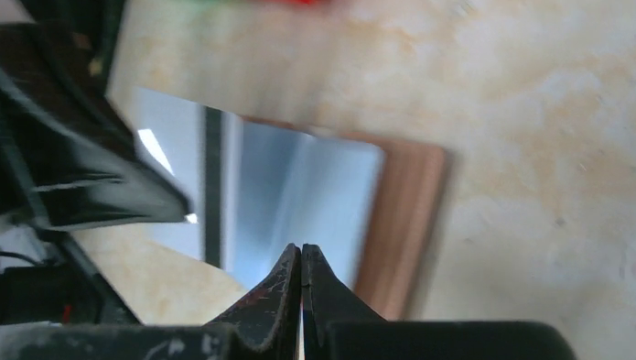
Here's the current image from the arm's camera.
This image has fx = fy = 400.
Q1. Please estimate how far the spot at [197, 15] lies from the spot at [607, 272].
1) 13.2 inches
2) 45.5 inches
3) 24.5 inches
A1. 1)

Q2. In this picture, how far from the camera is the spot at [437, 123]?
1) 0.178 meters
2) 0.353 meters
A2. 1)

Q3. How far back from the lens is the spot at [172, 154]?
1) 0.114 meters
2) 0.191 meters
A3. 2)

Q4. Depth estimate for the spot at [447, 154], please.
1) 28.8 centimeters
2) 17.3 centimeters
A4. 2)

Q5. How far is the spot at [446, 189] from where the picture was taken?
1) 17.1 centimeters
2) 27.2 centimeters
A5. 1)

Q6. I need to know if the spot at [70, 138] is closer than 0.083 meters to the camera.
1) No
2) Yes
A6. 1)

